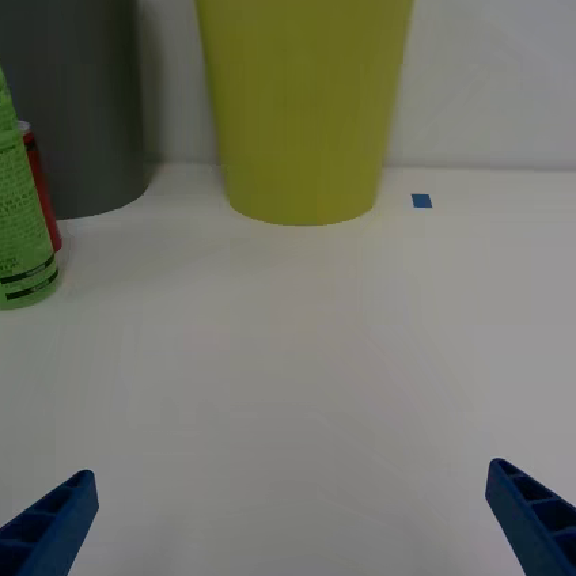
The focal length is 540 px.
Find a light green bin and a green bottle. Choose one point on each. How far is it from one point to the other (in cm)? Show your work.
Light green bin: at (302, 57), depth ≈ 41.6 cm
Green bottle: at (10, 250), depth ≈ 36.2 cm
Gap in the image plane ≈ 25.6 cm
Depth gap = 41.6 − 36.2 = 5.4 cm
Distance = √(gap in the image plane² + depth gap²) = √(25.6² + 5.4²) = 26.2 cm
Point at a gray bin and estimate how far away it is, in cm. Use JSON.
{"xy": [63, 27], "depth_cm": 42.3}
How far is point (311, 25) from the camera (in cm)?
40.1
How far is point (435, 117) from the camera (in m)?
0.621
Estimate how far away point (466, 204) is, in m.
0.559
